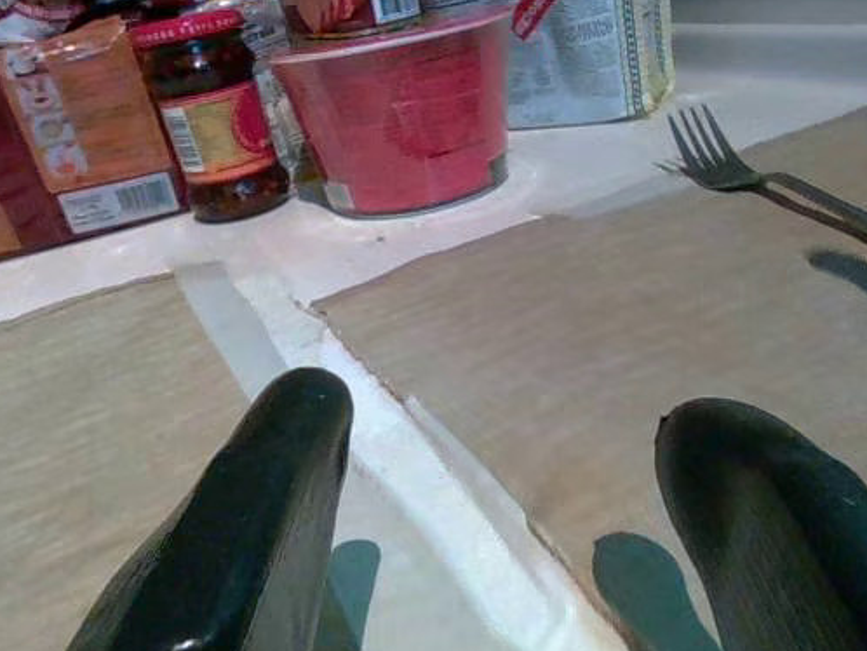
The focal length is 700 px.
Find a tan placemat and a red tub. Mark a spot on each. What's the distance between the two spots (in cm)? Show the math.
Tan placemat: pixel (664, 315), depth ≈ 22.5 cm
Red tub: pixel (396, 108), depth ≈ 33.3 cm
Difference across the image ≈ 14.3 cm
Depth difference = 33.3 - 22.5 = 10.8 cm
Total distance = sqrt(difference across the image^2 + depth difference^2) = sqrt(14.3^2 + 10.8^2) = 17.9 cm
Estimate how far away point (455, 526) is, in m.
0.16
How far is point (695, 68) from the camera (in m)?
0.52
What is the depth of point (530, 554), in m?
0.15
